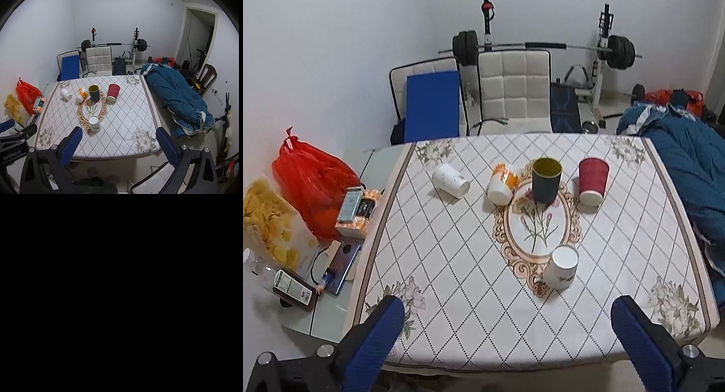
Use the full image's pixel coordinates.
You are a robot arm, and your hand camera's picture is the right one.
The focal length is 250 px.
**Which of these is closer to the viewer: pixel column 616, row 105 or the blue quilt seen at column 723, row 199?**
blue quilt seen at column 723, row 199

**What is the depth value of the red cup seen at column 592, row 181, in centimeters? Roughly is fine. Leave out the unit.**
59

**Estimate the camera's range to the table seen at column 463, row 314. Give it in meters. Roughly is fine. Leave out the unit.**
0.48

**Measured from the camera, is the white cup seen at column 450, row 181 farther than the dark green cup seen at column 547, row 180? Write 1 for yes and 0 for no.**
1

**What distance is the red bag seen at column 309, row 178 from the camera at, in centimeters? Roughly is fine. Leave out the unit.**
59

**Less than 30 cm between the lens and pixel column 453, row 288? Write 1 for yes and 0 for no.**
0

